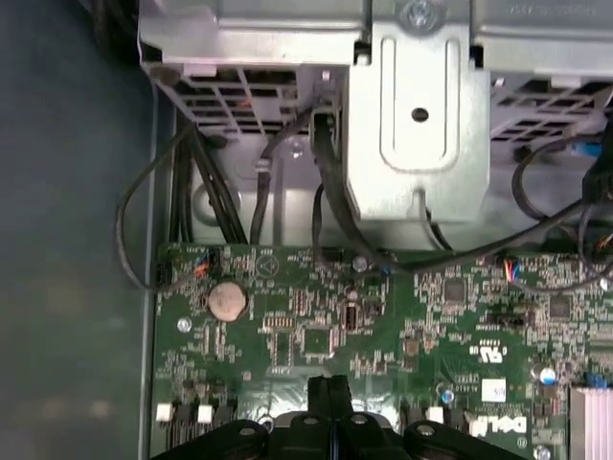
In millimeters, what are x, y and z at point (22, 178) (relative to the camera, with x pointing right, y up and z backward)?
(-85, 17, -113)

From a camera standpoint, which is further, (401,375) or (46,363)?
(401,375)

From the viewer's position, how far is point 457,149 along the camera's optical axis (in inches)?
4.99

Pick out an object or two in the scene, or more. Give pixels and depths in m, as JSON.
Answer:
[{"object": "green motherboard", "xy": [316, 330], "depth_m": 0.206}]

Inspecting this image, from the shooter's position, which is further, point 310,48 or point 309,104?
point 309,104

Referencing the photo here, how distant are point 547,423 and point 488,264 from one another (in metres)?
0.091

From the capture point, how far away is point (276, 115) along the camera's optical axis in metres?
0.184

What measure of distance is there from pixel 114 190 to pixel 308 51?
102 millimetres

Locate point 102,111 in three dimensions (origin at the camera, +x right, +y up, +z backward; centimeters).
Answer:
(-8.3, 5.0, -15.4)

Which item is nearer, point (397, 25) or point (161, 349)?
point (397, 25)

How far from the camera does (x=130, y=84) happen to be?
0.176 metres

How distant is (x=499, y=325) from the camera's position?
20.5 cm

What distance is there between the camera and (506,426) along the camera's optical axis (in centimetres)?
20.3

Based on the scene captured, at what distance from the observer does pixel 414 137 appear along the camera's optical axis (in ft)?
0.417

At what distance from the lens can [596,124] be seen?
0.177 meters

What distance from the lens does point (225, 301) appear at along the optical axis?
0.657 ft

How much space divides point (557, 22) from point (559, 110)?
49mm

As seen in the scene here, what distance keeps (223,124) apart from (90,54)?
0.225ft
